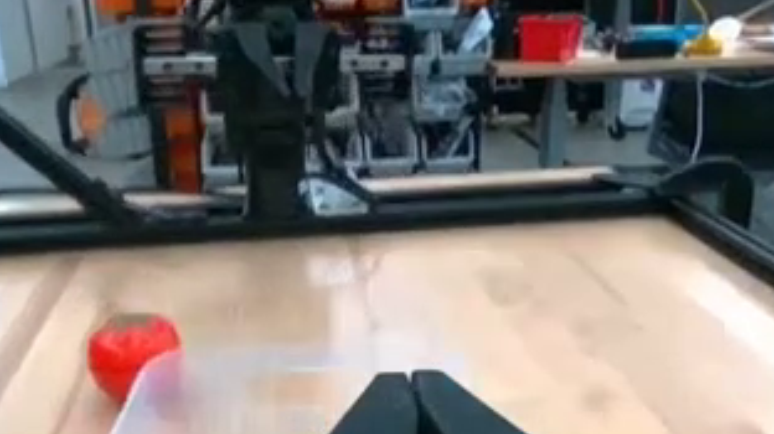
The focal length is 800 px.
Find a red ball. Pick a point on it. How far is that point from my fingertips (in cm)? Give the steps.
Where the fingertips would meet: pixel (408, 403), depth ~ 10.9 cm
Red ball: pixel (135, 338), depth ~ 46.0 cm
Forward = object depth - fingertip depth = 46.0 - 10.9 = 35.1 cm
Right of the fingertips ~ -12.2 cm
Down from the fingertips ~ 2.3 cm
Distance = sqrt(forward**2 + right**2 + down**2) = sqrt(35.1**2 + (-12.2)**2 + 2.3**2) = 37.2 cm
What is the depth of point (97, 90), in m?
3.10
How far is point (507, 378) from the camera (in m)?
0.48
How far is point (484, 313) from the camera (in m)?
0.57
